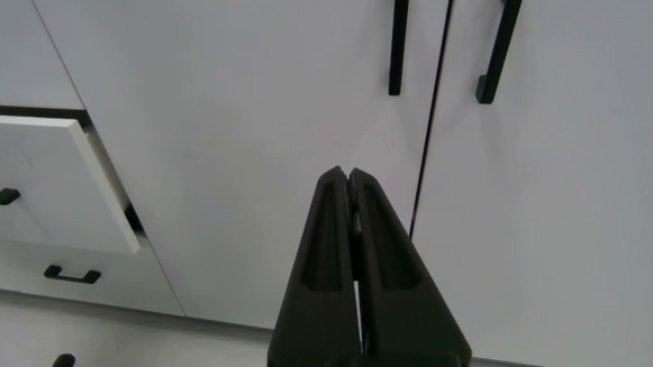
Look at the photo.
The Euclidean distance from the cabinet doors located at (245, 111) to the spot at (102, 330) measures 66.7 centimetres.
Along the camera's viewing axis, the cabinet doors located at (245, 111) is 38.9 centimetres out.
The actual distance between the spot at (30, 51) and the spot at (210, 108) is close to 19.9 centimetres.
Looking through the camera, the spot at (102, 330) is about 76.4 centimetres away.
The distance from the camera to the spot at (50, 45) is 37.6 centimetres.
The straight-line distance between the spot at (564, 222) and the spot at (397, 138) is 22.3 centimetres.
